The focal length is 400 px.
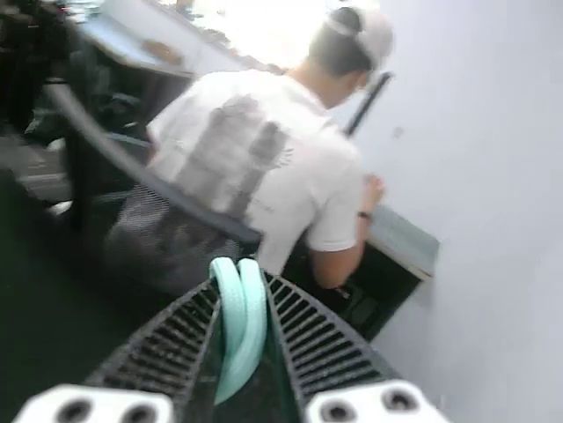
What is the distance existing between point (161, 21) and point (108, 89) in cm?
115.1

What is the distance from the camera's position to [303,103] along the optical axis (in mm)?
758

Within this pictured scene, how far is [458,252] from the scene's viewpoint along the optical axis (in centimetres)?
183.5

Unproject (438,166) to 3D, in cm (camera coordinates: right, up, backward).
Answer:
(76.9, 19.4, -189.1)

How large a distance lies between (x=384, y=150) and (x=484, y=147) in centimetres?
43.6

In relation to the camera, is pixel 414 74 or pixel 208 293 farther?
pixel 414 74

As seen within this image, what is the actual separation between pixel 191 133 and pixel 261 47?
163.8cm

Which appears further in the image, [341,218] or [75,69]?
[75,69]

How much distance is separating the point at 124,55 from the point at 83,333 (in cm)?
169.0

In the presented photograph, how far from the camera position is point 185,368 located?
0.091 meters

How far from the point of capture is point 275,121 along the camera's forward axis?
72.0 centimetres

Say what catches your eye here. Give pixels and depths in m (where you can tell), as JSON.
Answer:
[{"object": "desk", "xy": [401, 235]}, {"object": "pale wall", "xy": [479, 150], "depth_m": 1.802}, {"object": "mesh-backed chair", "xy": [154, 230]}]

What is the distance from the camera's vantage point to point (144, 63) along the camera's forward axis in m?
1.969

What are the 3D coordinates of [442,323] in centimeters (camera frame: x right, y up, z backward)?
(73.4, -51.1, -176.1)

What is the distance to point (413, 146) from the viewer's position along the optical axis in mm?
1932

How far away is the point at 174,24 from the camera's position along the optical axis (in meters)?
2.363

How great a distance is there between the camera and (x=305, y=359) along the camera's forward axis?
0.301 feet

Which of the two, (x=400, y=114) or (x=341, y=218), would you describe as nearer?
(x=341, y=218)
